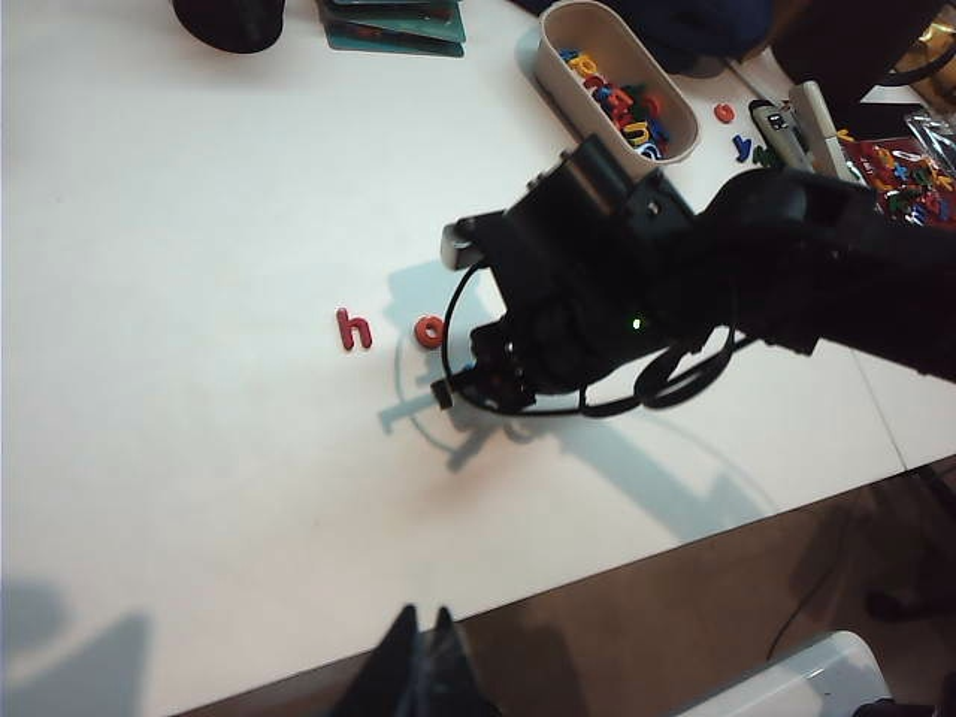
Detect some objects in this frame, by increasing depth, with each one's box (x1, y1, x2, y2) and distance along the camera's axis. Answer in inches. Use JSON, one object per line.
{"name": "red letter h", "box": [336, 308, 372, 351], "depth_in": 19.2}
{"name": "red letter o", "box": [414, 315, 444, 350], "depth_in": 20.4}
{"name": "beige plastic container", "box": [535, 0, 699, 179], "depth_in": 26.8}
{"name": "black cylindrical cup", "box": [772, 0, 946, 108], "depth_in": 31.3}

